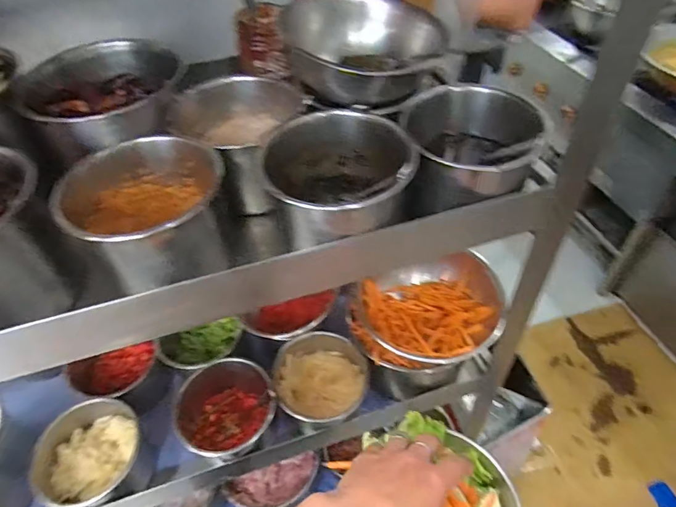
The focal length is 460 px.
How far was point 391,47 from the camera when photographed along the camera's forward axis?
44.4 cm

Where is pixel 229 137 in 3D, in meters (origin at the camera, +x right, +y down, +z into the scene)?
(-0.110, -0.118, 0.470)

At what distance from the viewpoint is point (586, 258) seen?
1874mm

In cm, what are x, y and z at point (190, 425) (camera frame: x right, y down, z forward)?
(-19.2, 22.4, 60.1)

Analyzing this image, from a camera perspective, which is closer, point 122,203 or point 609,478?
point 122,203

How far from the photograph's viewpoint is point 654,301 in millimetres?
1594

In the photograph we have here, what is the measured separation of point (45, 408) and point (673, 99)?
1620mm

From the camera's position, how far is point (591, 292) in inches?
74.13

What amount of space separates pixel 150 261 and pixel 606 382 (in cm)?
162.8

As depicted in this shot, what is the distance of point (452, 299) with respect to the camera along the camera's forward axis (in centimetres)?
58.3

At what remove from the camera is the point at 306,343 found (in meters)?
0.643

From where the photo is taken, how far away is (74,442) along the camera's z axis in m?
0.576

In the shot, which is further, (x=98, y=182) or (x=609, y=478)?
(x=609, y=478)

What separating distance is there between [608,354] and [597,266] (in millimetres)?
370

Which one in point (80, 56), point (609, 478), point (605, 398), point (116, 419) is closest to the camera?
point (80, 56)

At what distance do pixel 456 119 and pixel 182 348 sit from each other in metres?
0.482

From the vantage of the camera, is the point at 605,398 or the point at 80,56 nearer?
the point at 80,56

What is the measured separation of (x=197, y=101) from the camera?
0.450m

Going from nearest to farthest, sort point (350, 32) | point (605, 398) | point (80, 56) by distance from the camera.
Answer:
1. point (350, 32)
2. point (80, 56)
3. point (605, 398)

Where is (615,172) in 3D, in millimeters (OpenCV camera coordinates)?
(923, -270, 1539)

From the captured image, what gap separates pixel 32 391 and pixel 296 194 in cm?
53.3

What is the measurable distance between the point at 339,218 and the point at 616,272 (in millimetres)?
1721

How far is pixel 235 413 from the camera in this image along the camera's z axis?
63.2 centimetres
